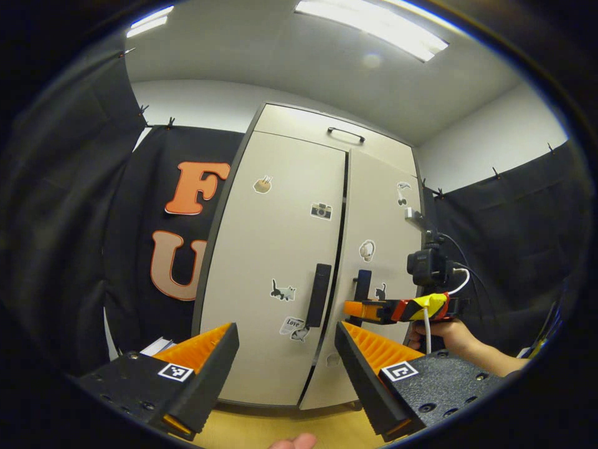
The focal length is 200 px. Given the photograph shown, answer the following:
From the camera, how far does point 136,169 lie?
0.74 metres

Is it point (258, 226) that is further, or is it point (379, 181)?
point (379, 181)

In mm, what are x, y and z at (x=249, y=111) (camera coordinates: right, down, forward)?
(-474, -1285, 1647)

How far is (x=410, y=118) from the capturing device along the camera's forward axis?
1.89 metres

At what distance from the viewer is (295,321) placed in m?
0.37

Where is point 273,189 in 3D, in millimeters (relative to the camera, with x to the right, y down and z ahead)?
(-56, -89, 439)

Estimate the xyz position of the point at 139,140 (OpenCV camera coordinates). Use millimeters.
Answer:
(-920, -574, 786)

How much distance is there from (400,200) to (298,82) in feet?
7.09

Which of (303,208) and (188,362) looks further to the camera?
(303,208)

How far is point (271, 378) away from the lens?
325 mm

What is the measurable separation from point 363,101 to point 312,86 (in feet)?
2.05

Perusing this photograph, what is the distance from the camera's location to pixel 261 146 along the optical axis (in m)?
0.47

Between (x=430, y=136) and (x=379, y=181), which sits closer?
(x=379, y=181)

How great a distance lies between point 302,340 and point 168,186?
0.93 metres

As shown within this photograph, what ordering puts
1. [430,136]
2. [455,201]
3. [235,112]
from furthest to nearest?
[430,136]
[235,112]
[455,201]

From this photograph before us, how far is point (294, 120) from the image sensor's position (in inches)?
20.49

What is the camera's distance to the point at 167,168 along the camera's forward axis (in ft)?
2.71

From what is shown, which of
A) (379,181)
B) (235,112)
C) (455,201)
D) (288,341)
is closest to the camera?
(288,341)

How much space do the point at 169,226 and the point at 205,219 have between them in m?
0.18

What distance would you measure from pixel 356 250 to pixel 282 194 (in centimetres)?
21.9

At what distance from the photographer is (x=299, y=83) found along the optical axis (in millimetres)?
1747

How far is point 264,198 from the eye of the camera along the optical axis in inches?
16.87

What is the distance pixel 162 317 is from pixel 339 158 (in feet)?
3.39
